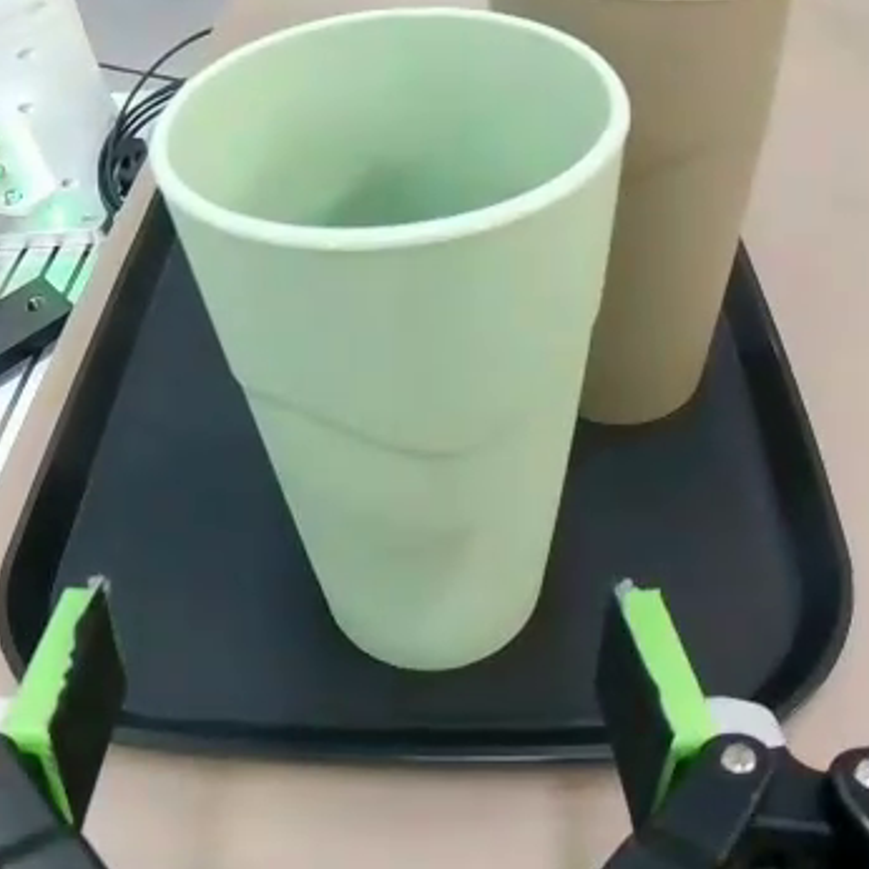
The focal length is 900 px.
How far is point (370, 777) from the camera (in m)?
0.226
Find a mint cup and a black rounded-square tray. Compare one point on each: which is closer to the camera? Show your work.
Mint cup: pixel (390, 182), depth ≈ 21.2 cm
Black rounded-square tray: pixel (701, 506), depth ≈ 26.8 cm
Comparison: 21.2 < 26.8
Closer to the camera: mint cup
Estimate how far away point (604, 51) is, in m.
0.196
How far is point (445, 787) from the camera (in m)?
0.221
